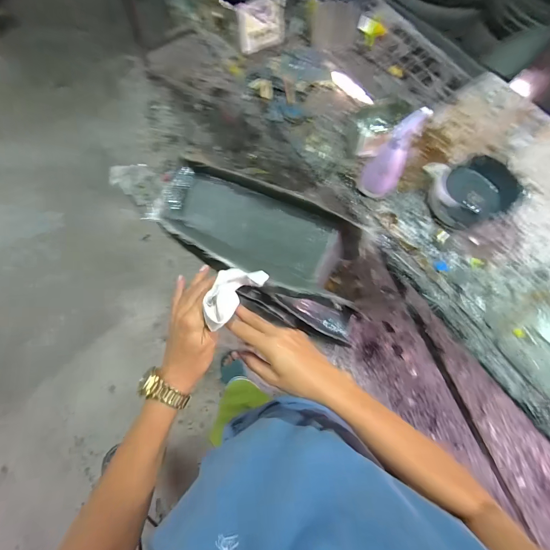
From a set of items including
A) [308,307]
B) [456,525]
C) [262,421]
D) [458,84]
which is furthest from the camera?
[308,307]

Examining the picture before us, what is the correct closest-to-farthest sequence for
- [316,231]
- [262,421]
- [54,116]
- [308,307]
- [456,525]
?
[456,525] < [262,421] < [316,231] < [308,307] < [54,116]

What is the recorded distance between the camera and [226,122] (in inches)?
64.71

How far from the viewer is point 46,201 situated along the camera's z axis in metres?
1.709

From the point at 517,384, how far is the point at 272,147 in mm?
1405

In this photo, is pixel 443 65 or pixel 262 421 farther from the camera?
pixel 443 65

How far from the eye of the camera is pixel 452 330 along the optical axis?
2.260 ft

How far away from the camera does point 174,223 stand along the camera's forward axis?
0.665 meters

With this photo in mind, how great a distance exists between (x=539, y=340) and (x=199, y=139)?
1747 millimetres

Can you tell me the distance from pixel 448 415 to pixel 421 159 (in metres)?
1.077

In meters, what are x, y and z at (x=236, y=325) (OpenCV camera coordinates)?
(-0.050, 0.064, 0.384)

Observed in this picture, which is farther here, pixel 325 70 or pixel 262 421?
pixel 325 70

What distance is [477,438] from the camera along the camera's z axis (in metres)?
0.871

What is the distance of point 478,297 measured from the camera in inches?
27.24

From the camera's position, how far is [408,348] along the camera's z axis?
53.45 inches

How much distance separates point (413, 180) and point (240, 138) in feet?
3.685

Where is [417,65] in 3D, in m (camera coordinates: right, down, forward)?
(0.446, -0.657, 0.934)

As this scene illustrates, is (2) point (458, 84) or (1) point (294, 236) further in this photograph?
(2) point (458, 84)

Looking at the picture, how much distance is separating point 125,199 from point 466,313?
63.87 inches

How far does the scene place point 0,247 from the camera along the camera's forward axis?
1532 mm

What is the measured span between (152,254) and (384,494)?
1.487 metres

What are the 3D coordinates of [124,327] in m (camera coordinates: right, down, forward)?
(-0.733, 0.255, 1.456)

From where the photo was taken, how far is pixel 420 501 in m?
0.293
